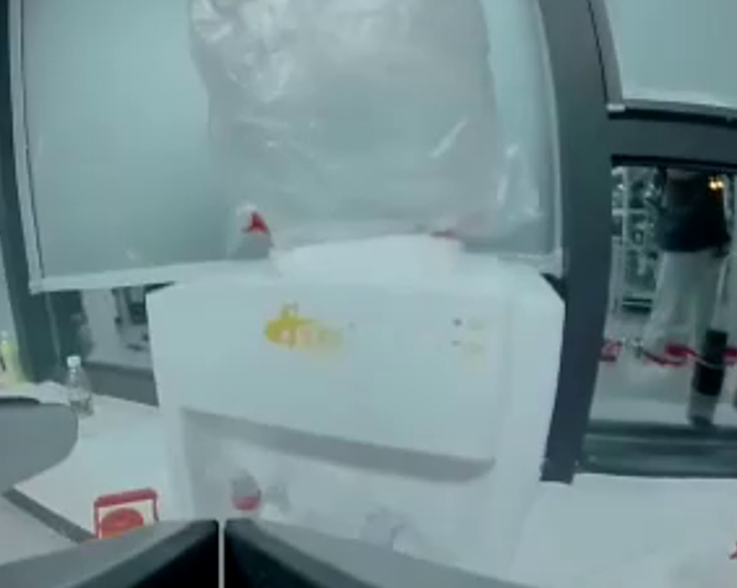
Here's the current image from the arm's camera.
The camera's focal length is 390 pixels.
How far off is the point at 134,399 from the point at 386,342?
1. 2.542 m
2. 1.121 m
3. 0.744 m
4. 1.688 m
2
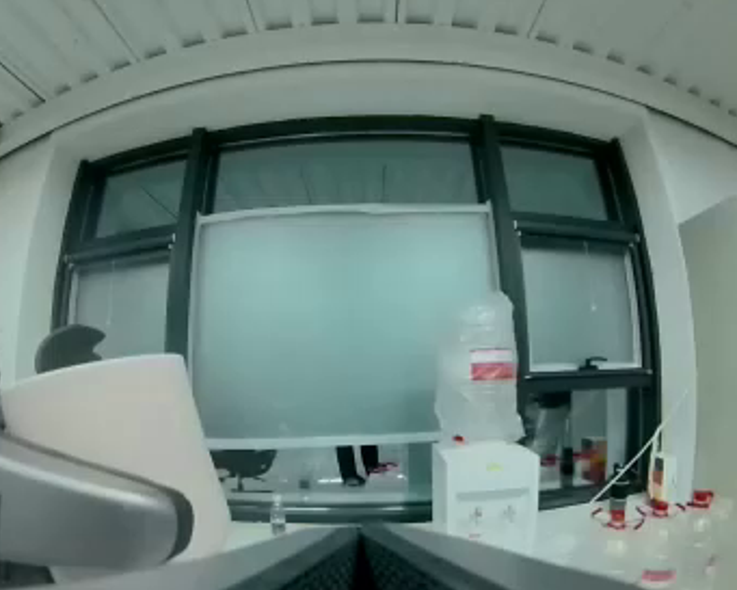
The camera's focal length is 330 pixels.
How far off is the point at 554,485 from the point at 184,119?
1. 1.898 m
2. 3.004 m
2
